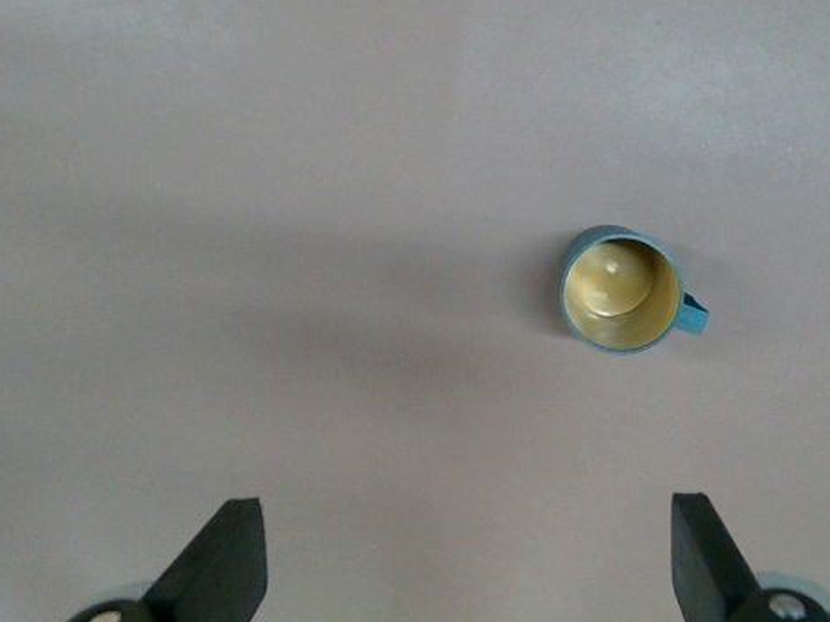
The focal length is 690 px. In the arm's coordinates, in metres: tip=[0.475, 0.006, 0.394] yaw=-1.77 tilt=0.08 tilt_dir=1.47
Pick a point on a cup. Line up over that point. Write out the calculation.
Cup: at (623, 288)
Going straight down, the gripper lands at: (534, 269)
Error right in the picture ≈ 0.071 m
Error up in the picture ≈ -0.014 m
Picture right, in the arm's axes = (cos(yaw), sin(yaw)) = (cos(-1.77), sin(-1.77)) = (-0.198, -0.980)
Picture up, in the arm's axes = (-sin(yaw), cos(yaw)) = (0.980, -0.198)
Move = error right * picture right + error up * picture up = 0.071 * (-0.198, -0.980) + (-0.014) * (0.980, -0.198) = (-0.028, -0.067) m
New position = tip + move = (0.475, 0.006) + (-0.028, -0.067) = (0.447, -0.061) m
Distance to move = sqrt((-0.028)^2 + (-0.067)^2) = 0.073 m
Lined up already (within 0.02 m)? 0.073 >= 0.02, so no
